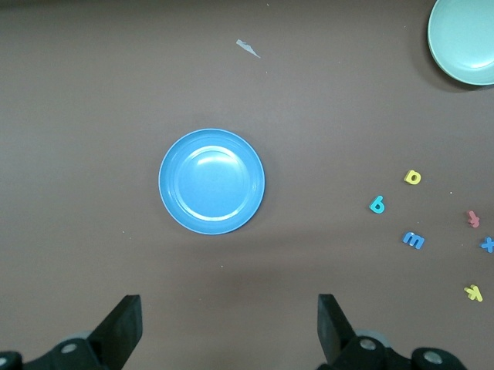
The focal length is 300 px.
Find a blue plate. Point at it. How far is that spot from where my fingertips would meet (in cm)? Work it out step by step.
Where the fingertips would meet: pixel (230, 301), depth: about 16.4 cm
Blue plate: pixel (211, 173), depth: about 57.1 cm
Ahead = object depth - fingertip depth = 57.1 - 16.4 = 40.7 cm
Right of the fingertips: about -6.1 cm
Down from the fingertips: about -9.2 cm
Straight-line distance = sqrt(ahead^2 + right^2 + down^2) = sqrt(40.7^2 + (-6.1)^2 + (-9.2)^2) = 42.2 cm
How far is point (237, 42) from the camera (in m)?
0.56
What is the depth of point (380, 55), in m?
0.56
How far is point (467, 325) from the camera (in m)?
0.58
